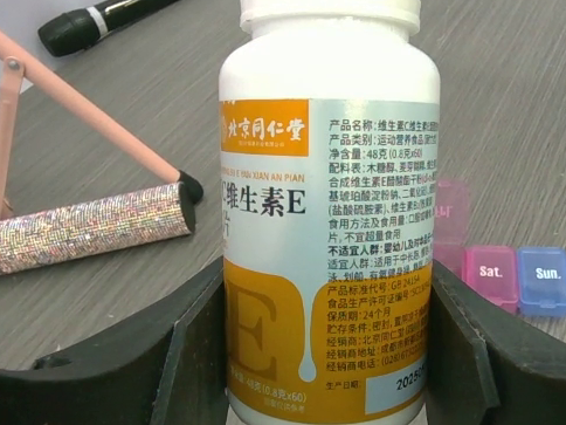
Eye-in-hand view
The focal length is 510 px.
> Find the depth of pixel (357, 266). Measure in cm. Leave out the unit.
9.8
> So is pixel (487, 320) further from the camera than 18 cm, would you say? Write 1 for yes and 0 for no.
0
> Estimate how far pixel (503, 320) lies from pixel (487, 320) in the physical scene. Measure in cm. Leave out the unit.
0.3
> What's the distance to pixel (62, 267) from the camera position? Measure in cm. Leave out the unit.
39.7
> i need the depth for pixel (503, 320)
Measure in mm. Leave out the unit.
92
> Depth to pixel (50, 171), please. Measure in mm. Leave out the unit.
486
